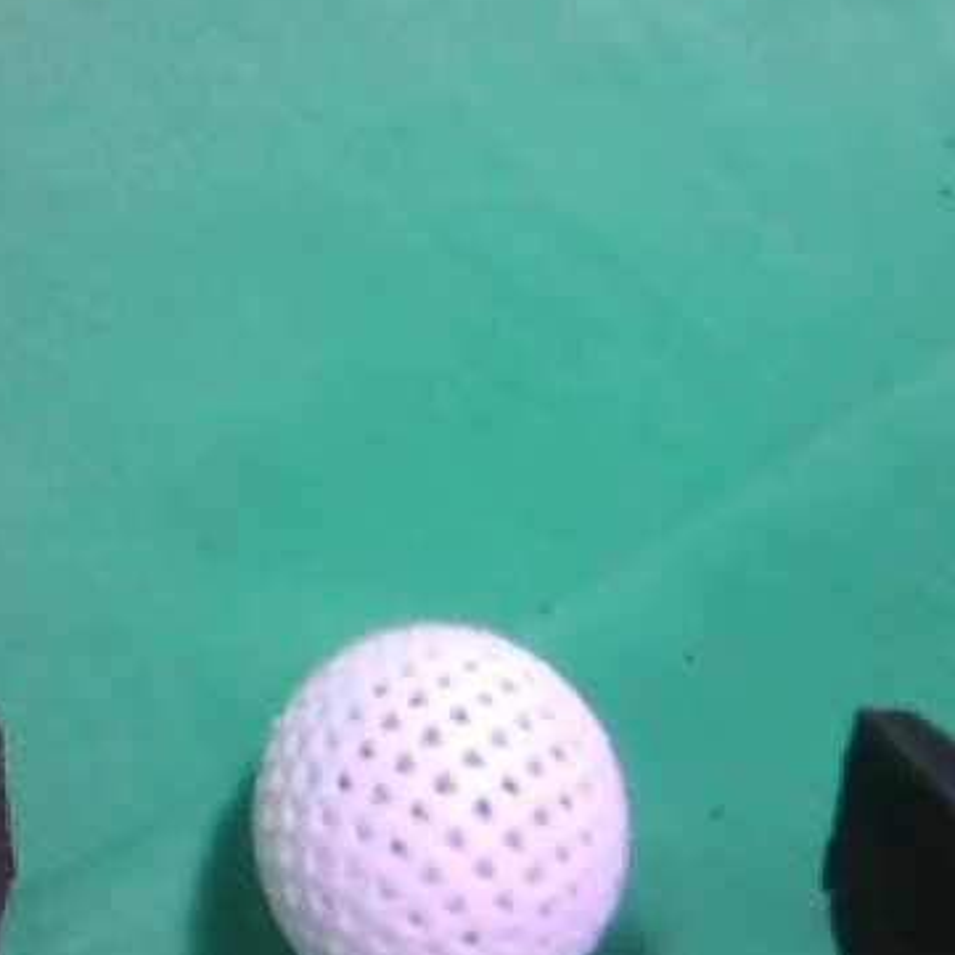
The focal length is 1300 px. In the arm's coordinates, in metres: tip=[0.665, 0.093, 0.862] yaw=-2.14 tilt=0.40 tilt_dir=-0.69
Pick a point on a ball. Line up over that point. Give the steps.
Ball: pixel (445, 818)
Where the gripper would land: (430, 801)
Offset right in the picture ≈ 0.001 m
Offset up in the picture ≈ -0.002 m
Picture right, in the arm's axes = (cos(yaw), sin(yaw)) = (cos(-2.14), sin(-2.14)) = (-0.539, -0.842)
Picture up, in the arm's axes = (-sin(yaw), cos(yaw)) = (0.842, -0.539)
Move = offset right × picture right + offset up × picture up = 0.001 × (-0.539, -0.842) + (-0.002) × (0.842, -0.539) = (-0.002, 0.000) m
Goal = tip + move = (0.665, 0.093) + (-0.002, 0.000) = (0.663, 0.093) m
Length of the move = √((-0.002)² + 0.000²) = 0.002 m
Lined up before moving (within 0.02 m)? 0.002 < 0.02, so yes
